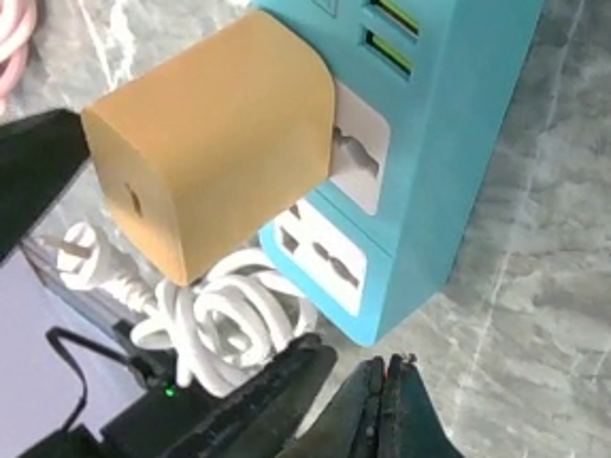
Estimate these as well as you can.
Measured from the camera, point column 386, row 158 is 17.4 cm away.
The depth at point column 428, row 169 is 17.4 cm.
The z-distance from the camera to point column 320, row 5 is 16.0 cm.
Measured in 3D, the distance from the plug at pixel column 207, row 173 to point column 403, row 222 is 4.8 cm.
Going straight from point column 7, row 229 to point column 386, row 111 covers 8.3 cm.
Of the plug at pixel column 207, row 173 and point column 7, row 229, the one in front from the camera's view is the plug at pixel column 207, row 173.
Straight-line distance, point column 320, row 5 to point column 428, row 169: 4.0 cm.
From the look of it, point column 403, row 222 is 18.6 cm from the camera.
